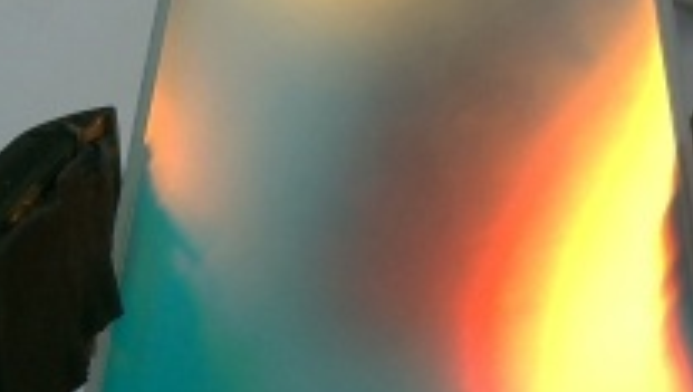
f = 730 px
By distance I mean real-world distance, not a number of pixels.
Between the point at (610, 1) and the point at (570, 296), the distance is 3.9 cm.
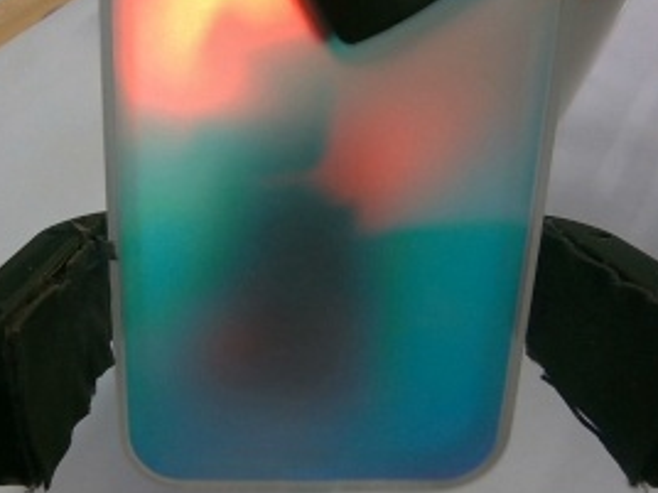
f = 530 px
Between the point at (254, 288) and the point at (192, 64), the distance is 3.7 cm.
